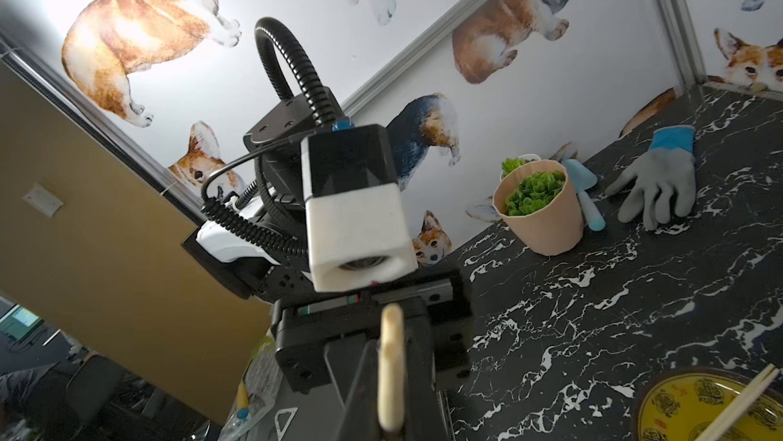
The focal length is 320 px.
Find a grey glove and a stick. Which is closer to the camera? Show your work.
Grey glove: at (662, 171), depth: about 54.5 cm
Stick: at (757, 386), depth: about 31.8 cm
Compare the depths: 31.8 < 54.5
Answer: stick
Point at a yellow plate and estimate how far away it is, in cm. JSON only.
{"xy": [687, 396], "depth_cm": 35.5}
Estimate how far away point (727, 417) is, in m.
0.32
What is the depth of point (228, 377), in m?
1.06
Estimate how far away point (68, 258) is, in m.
0.87
